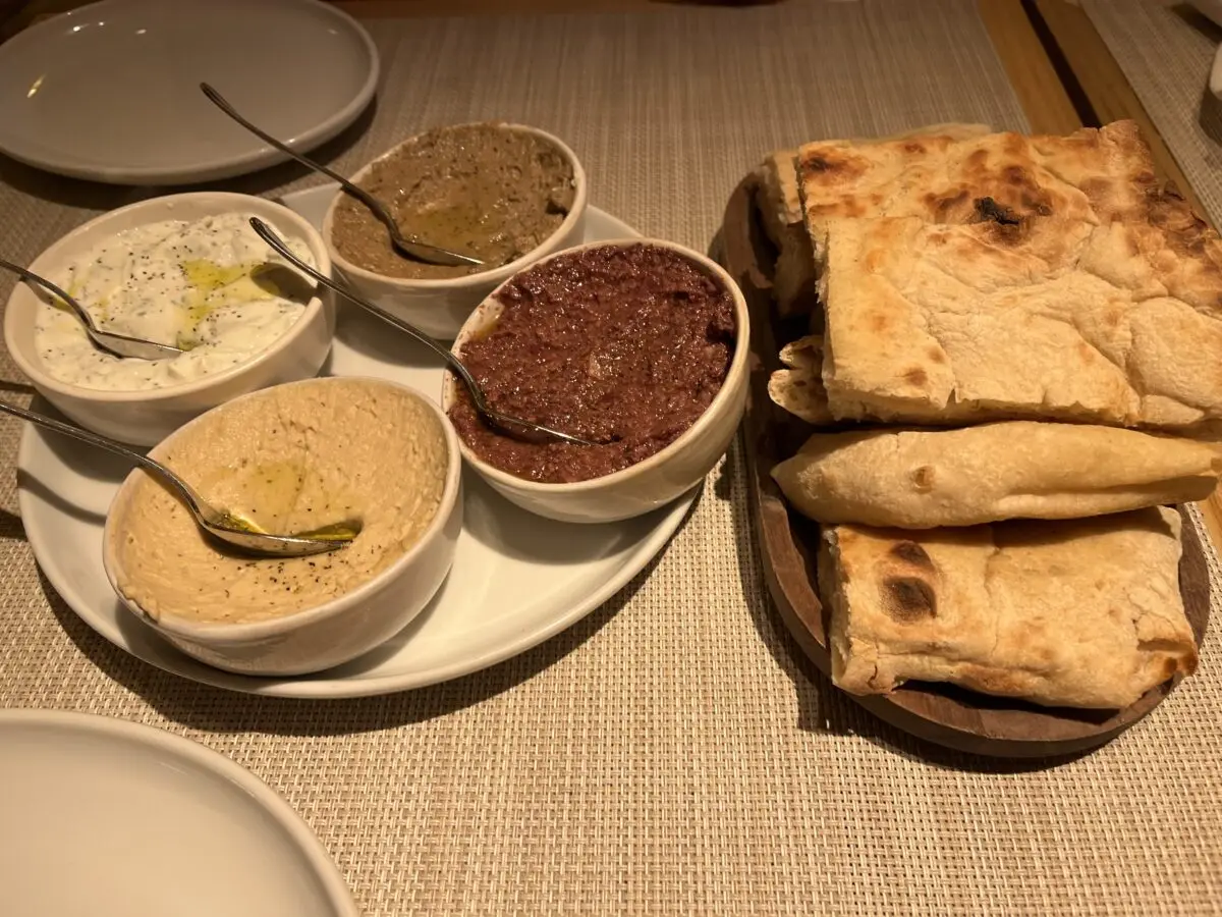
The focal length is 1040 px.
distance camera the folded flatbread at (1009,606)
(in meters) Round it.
0.32m
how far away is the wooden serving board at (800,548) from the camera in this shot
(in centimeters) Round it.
36cm
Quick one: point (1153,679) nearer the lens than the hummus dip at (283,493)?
yes
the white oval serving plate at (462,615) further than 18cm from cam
yes
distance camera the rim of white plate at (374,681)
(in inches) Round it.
13in
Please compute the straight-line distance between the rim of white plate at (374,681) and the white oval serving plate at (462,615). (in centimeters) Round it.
5cm
